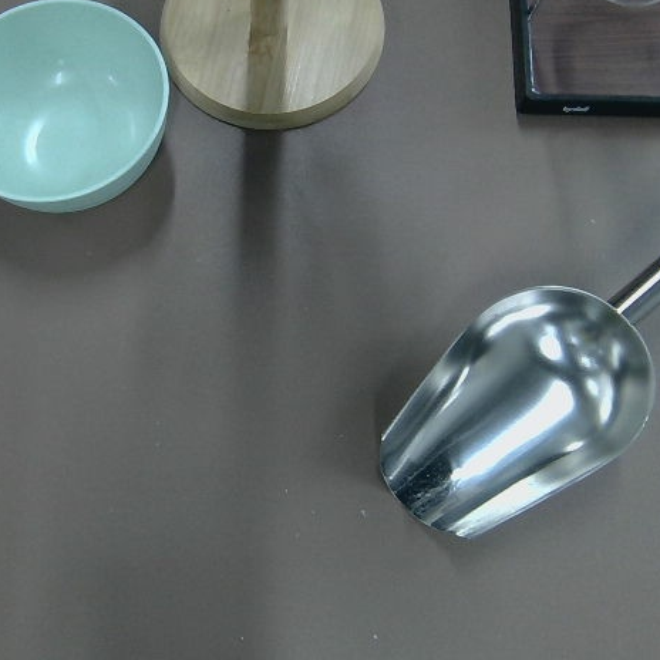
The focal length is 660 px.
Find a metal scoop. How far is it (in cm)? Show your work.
Pixel: (519, 411)
Edges: (509, 295), (602, 465)
Span in the image = √((602 - 509)² + (465 - 295)²) = 194 px
Real span ≈ 9.7 cm
Depth = focal length · real span / span in the image = 660 · 9.7 / 194 = 33.0 cm
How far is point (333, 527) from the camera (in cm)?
36.3
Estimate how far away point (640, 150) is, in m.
0.41
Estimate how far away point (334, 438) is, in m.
0.38
